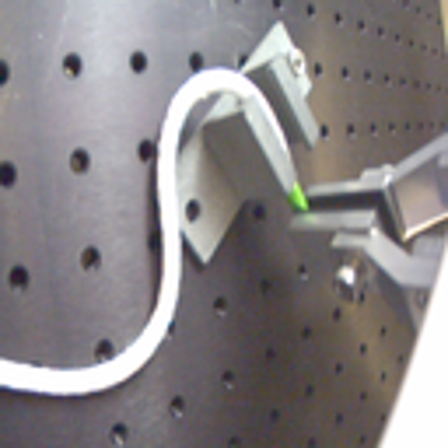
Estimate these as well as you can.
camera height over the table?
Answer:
about 4.7 inches
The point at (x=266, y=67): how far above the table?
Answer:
about 1.0 inches
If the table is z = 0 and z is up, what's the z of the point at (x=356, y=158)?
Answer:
about 0.0 inches
